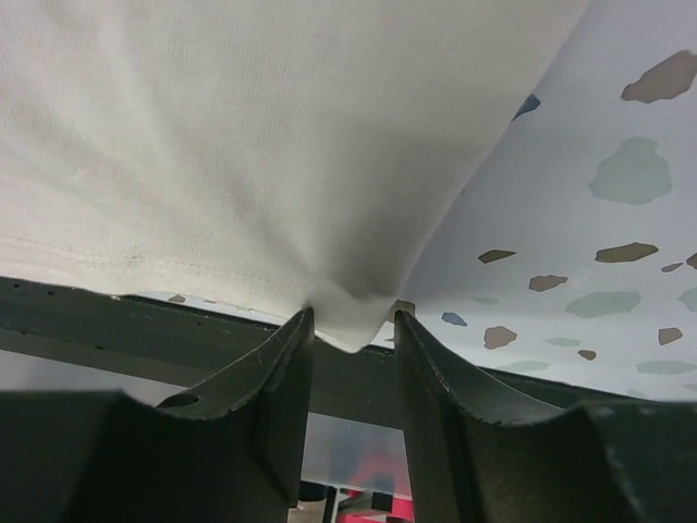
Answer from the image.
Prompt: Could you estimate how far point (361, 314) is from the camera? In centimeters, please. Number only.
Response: 14.3

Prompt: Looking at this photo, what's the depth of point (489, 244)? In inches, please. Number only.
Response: 4.6

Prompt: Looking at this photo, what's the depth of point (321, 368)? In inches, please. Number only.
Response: 8.3

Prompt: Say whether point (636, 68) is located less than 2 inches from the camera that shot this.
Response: No

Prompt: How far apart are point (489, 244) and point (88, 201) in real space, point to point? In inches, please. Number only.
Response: 4.3

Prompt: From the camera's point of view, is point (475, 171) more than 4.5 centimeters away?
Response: Yes

